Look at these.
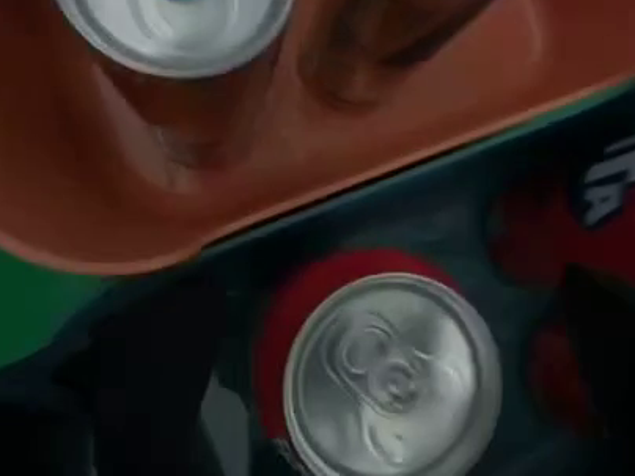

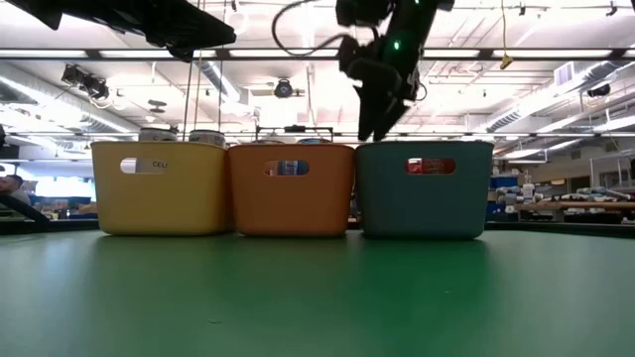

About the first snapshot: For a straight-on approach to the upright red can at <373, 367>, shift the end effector 0.0cm left and 3.0cm down.
